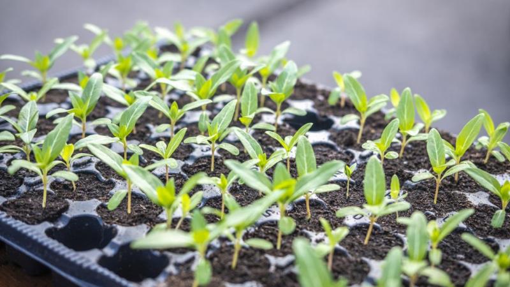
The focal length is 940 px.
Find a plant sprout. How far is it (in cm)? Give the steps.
Position in the image: (285, 185)
Opposite edges: (225, 164), (326, 182)
Size in pixels = sqrt((326 - 225)**2 + (182 - 164)**2) = 103 px
True size ~ 5.0 cm
Distance = focal length * true size / size in pixels = 940 * 5.0 / 103 = 45.6 cm
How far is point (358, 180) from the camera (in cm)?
55.1
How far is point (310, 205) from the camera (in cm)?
52.2
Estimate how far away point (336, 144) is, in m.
0.59
